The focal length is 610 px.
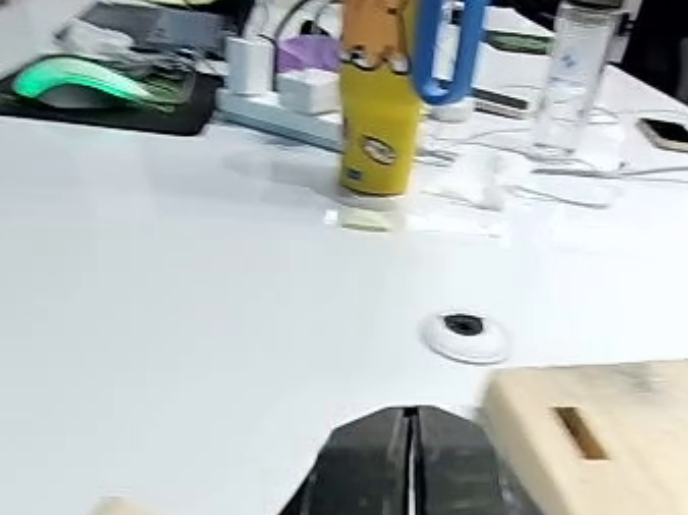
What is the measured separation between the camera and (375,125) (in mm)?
502

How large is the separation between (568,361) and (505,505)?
28.8 centimetres

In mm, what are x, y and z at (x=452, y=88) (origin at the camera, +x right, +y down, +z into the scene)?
(83, -123, 488)

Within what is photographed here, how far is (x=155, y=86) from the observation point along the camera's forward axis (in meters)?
0.684

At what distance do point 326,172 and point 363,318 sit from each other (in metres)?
0.228

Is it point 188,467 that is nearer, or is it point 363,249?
point 188,467

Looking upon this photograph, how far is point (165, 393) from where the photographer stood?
10.95 inches

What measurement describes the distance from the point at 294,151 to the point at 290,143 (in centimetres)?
2.0

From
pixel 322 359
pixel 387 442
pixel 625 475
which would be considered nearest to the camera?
pixel 387 442

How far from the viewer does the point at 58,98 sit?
1.998 ft

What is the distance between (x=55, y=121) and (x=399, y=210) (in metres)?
0.305

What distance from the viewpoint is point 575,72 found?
27.52 inches

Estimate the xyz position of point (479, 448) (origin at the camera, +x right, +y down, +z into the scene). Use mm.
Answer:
(17, 24, 73)

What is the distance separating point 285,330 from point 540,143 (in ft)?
1.503

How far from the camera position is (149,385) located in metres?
0.283

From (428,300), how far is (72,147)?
320mm

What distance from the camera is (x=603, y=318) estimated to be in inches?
14.76

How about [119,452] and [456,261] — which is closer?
[119,452]

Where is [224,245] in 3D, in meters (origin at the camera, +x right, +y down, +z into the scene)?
(-0.075, -0.006, 0.411)

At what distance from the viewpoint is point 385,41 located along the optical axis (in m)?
0.480

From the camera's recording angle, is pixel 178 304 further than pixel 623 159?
No

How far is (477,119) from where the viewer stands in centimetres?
73.7

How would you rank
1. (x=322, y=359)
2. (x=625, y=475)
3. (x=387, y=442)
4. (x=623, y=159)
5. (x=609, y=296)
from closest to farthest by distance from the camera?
(x=387, y=442), (x=625, y=475), (x=322, y=359), (x=609, y=296), (x=623, y=159)
